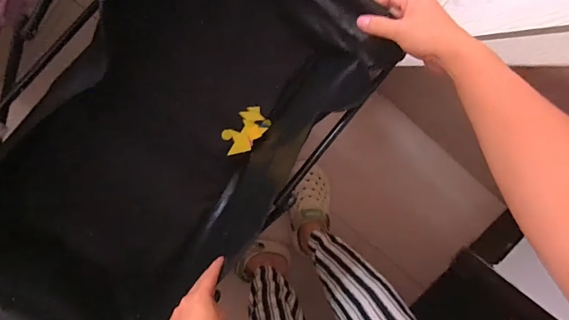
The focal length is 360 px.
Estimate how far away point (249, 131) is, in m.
0.73
